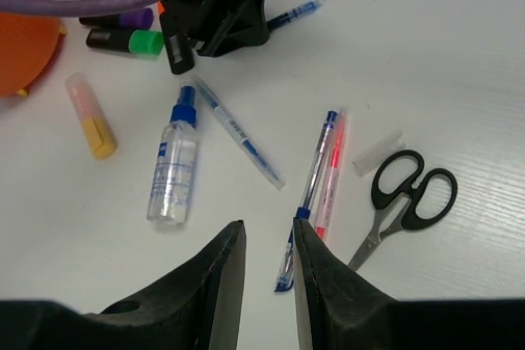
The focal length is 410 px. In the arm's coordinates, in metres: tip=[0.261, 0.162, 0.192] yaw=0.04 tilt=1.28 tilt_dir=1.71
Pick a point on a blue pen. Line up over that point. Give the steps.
Blue pen: pixel (284, 280)
Spot straight below the gripper: (355, 285)
Error right in the picture ≈ -0.052 m
Error up in the picture ≈ 0.006 m
Picture right, in the arm's axes = (cos(yaw), sin(yaw)) = (cos(0.04), sin(0.04)) = (0.999, 0.040)
Picture up, in the arm's axes = (-sin(yaw), cos(yaw)) = (-0.040, 0.999)
Move = error right * picture right + error up * picture up = -0.052 * (0.999, 0.040) + 0.006 * (-0.040, 0.999) = (-0.052, 0.004) m
Goal = tip + move = (0.261, 0.162) + (-0.052, 0.004) = (0.209, 0.166) m
Distance to move = sqrt((-0.052)^2 + 0.004^2) = 0.052 m
Lined up already (within 0.02 m)? 0.052 >= 0.02, so no
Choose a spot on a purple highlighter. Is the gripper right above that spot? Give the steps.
Purple highlighter: pixel (140, 19)
Spot straight below the gripper: (355, 285)
Error right in the picture ≈ -0.200 m
Error up in the picture ≈ 0.284 m
Picture right, in the arm's axes = (cos(yaw), sin(yaw)) = (cos(0.04), sin(0.04)) = (0.999, 0.040)
Picture up, in the arm's axes = (-sin(yaw), cos(yaw)) = (-0.040, 0.999)
Move = error right * picture right + error up * picture up = -0.200 * (0.999, 0.040) + 0.284 * (-0.040, 0.999) = (-0.211, 0.276) m
Goal = tip + move = (0.261, 0.162) + (-0.211, 0.276) = (0.050, 0.438) m
Distance to move = sqrt((-0.211)^2 + 0.276^2) = 0.347 m
Lined up (within 0.02 m)? 0.347 >= 0.02, so no
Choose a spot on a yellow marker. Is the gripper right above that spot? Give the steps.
Yellow marker: pixel (101, 141)
Spot straight below the gripper: (355, 285)
Error right in the picture ≈ -0.232 m
Error up in the picture ≈ 0.147 m
Picture right, in the arm's axes = (cos(yaw), sin(yaw)) = (cos(0.04), sin(0.04)) = (0.999, 0.040)
Picture up, in the arm's axes = (-sin(yaw), cos(yaw)) = (-0.040, 0.999)
Move = error right * picture right + error up * picture up = -0.232 * (0.999, 0.040) + 0.147 * (-0.040, 0.999) = (-0.238, 0.138) m
Goal = tip + move = (0.261, 0.162) + (-0.238, 0.138) = (0.023, 0.300) m
Distance to move = sqrt((-0.238)^2 + 0.138^2) = 0.275 m
Lined up (within 0.02 m)? 0.275 >= 0.02, so no
